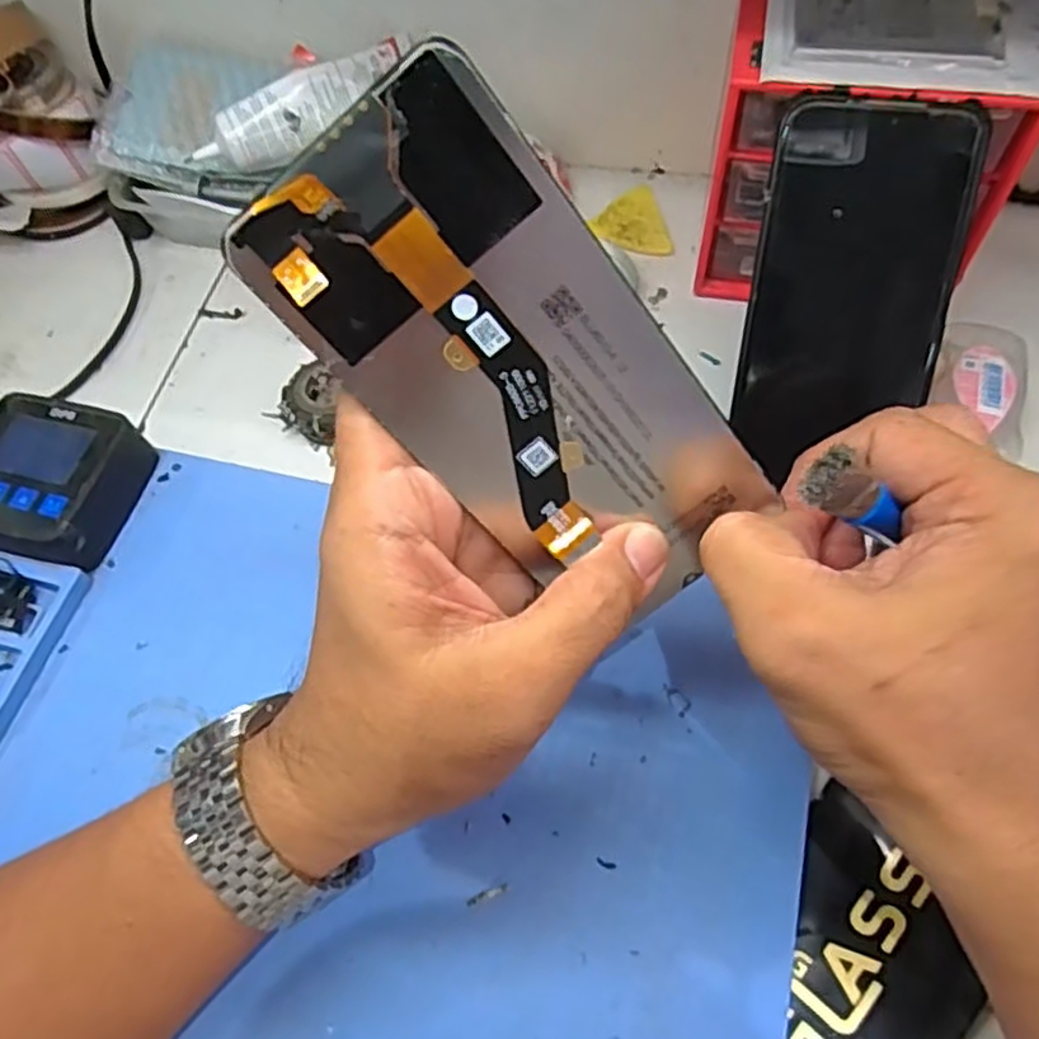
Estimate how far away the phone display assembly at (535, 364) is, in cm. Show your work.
Opposite edges: (300, 156), (700, 576)
Physical size across the line of sight ≈ 15.2 cm
Size in the image = sqrt((700 - 300)^2 + (576 - 156)^2) = 580 px
Focal length ≈ 810 px
Depth = focal length * physical size / size in the image = 810 * 15.2 / 580 = 21.2 cm
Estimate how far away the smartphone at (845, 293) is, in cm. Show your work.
Opposite edges: (855, 99), (778, 486)
Physical size across the line of sight ≈ 16.1 cm
Size in the image = sqrt((855 - 778)^2 + (486 - 99)^2) = 395 px
Depth = focal length * physical size / size in the image = 810 * 16.1 / 395 = 33.0 cm
